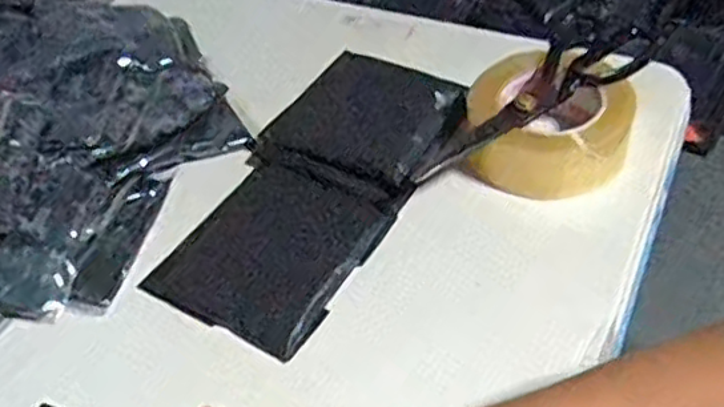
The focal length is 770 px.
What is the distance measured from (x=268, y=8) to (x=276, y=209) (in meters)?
0.292

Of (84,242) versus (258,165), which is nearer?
(84,242)

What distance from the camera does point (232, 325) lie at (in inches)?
20.94

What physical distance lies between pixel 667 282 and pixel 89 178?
2.378ft

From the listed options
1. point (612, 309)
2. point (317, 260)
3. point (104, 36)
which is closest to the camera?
point (612, 309)

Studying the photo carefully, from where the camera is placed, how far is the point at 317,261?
560 millimetres

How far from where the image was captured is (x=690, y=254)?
3.314 feet

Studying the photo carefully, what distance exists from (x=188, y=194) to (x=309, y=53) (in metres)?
0.209

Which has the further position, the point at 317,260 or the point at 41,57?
the point at 41,57

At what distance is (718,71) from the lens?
3.951ft

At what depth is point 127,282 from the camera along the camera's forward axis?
0.569m

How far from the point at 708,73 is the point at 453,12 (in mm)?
423

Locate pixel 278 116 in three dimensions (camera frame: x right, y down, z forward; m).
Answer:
(-0.073, -0.076, 0.677)

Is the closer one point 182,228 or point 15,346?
point 15,346

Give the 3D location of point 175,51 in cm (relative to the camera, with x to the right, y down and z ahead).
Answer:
(-17.6, -14.3, 72.7)

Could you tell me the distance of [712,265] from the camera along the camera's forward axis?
1.001 metres

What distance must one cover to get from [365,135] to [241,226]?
0.125 metres

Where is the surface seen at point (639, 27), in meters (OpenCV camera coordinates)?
(0.417, -0.265, 1.164)

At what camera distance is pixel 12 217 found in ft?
1.799

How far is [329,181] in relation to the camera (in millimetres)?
614

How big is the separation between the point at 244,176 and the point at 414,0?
1.803 feet

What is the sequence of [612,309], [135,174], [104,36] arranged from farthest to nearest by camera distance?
[104,36]
[135,174]
[612,309]

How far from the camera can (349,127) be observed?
0.643 m
